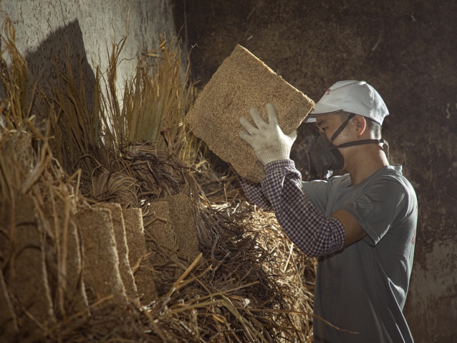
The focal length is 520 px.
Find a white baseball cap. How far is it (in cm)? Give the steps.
Position in the image: (351, 101)
Edge pixels: (314, 104), (383, 101)
Size in the image = √((383 - 314)² + (104 - 101)²) = 69 px
Actual size ≈ 20.8 cm
Distance = focal length × actual size / size in the image = 520 × 20.8 / 69 = 156.8 cm
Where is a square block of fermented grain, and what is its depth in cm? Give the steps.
Position in the image: (29, 266)
Edge pixels: (18, 197), (37, 338)
Size in the image = √((37 - 18)² + (338 - 197)²) = 142 px
Actual size ≈ 23.8 cm
Distance = focal length × actual size / size in the image = 520 × 23.8 / 142 = 87.2 cm
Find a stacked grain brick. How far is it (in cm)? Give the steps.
Position in the image: (238, 102)
Edge pixels: (213, 151), (271, 70)
Size in the image = √((271 - 213)² + (151 - 70)²) = 100 px
Actual size ≈ 27.1 cm
Distance = focal length × actual size / size in the image = 520 × 27.1 / 100 = 140.9 cm
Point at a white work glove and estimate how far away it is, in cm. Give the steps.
Position in the image: (266, 136)
Edge pixels: (250, 110), (285, 158)
Size in the image = √((285 - 250)² + (158 - 110)²) = 59 px
Actual size ≈ 16.1 cm
Distance = focal length × actual size / size in the image = 520 × 16.1 / 59 = 141.9 cm
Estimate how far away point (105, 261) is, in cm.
98.9
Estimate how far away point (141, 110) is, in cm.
145.5
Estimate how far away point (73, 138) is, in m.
1.316
